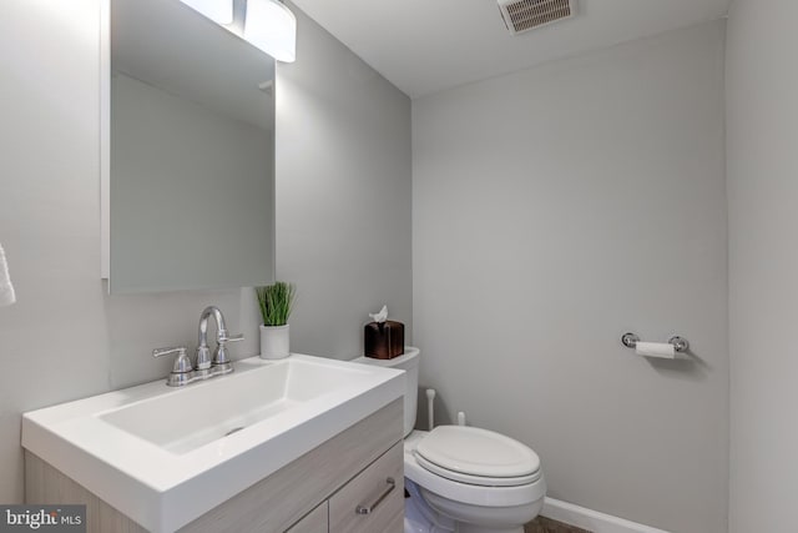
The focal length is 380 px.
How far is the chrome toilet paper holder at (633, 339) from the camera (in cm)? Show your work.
Opposite edges: (620, 339), (690, 345)
Actual span ≈ 28.8 cm
Span in pixels = √((690 − 620)² + (345 − 339)²) = 70 px
Distance from the camera = focal length × actual span ÷ span in pixels = 380 × 28.8 ÷ 70 = 156.3 cm
